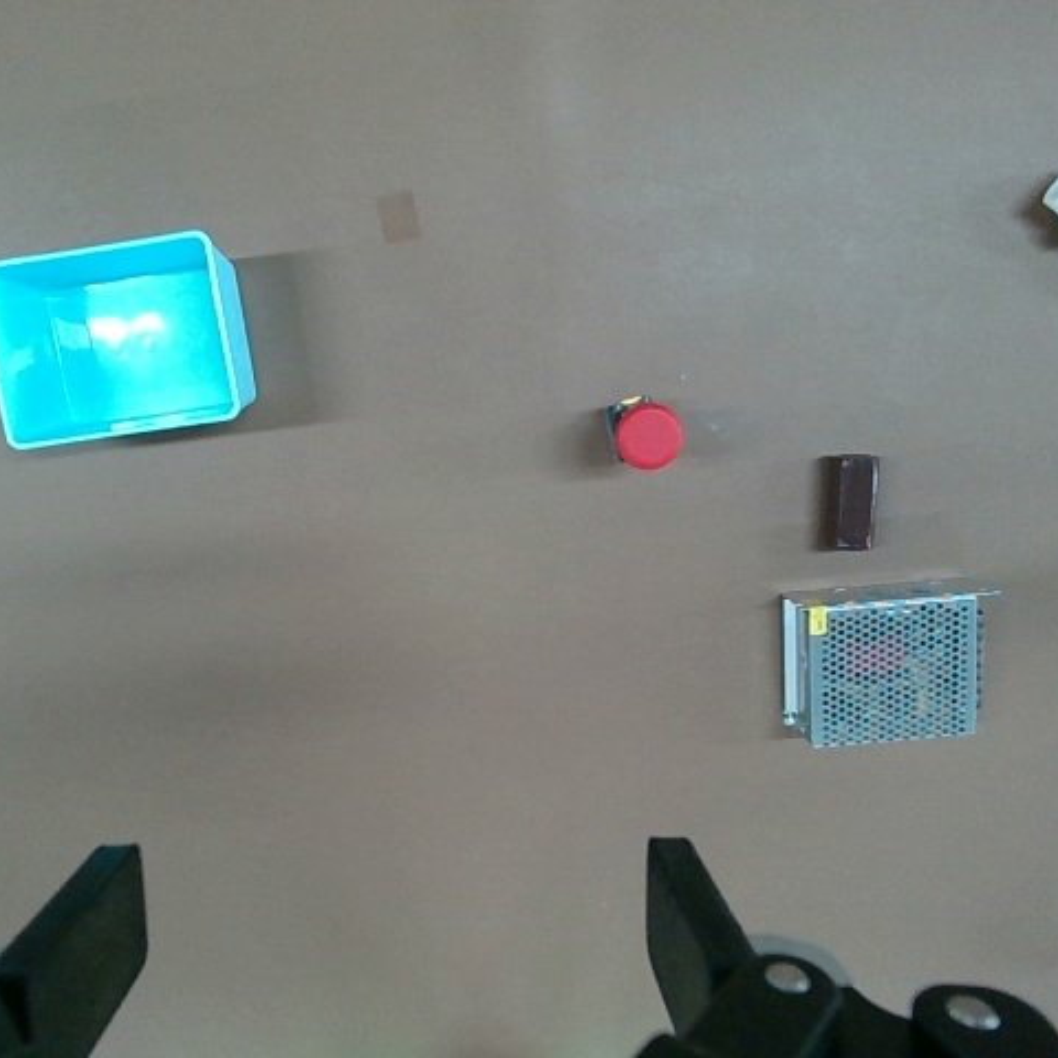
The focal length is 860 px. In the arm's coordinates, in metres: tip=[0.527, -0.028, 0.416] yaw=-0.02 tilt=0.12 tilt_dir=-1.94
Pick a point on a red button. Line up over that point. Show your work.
Red button: at (651, 428)
Spot straight below the gripper: (465, 501)
Error right in the picture ≈ 0.112 m
Error up in the picture ≈ 0.053 m
Picture right, in the arm's axes = (cos(yaw), sin(yaw)) = (cos(-0.02), sin(-0.02)) = (1.000, -0.020)
Picture up, in the arm's axes = (-sin(yaw), cos(yaw)) = (0.020, 1.000)
Move = error right × picture right + error up × picture up = 0.112 × (1.000, -0.020) + 0.053 × (0.020, 1.000) = (0.113, 0.051) m
Target = tip + move = (0.527, -0.028) + (0.113, 0.051) = (0.640, 0.023) m
Length of the move = √(0.113² + 0.051²) = 0.124 m
Lined up already (within 0.02 m)? 0.124 ≥ 0.02, so no
